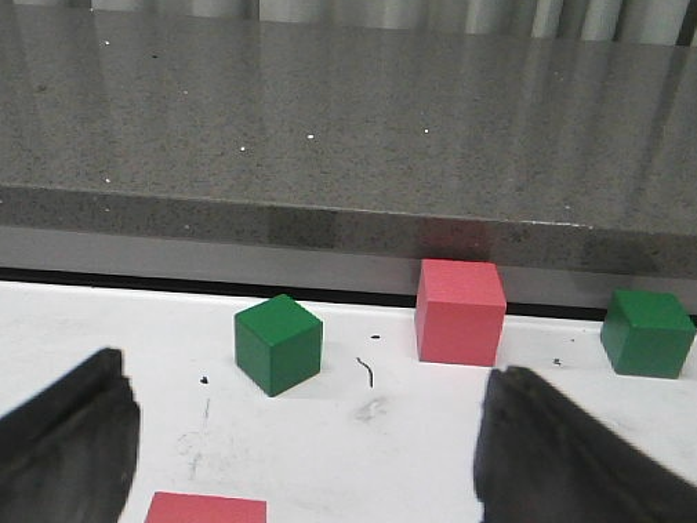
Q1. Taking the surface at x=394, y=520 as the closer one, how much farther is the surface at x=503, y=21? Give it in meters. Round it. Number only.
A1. 0.67

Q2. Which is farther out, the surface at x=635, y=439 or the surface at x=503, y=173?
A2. surface at x=503, y=173

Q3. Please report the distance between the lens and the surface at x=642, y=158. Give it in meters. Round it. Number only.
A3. 0.69

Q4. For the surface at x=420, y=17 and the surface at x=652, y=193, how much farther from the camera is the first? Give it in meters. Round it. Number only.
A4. 0.47

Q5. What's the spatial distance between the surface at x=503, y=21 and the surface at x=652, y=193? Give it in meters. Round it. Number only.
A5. 0.58

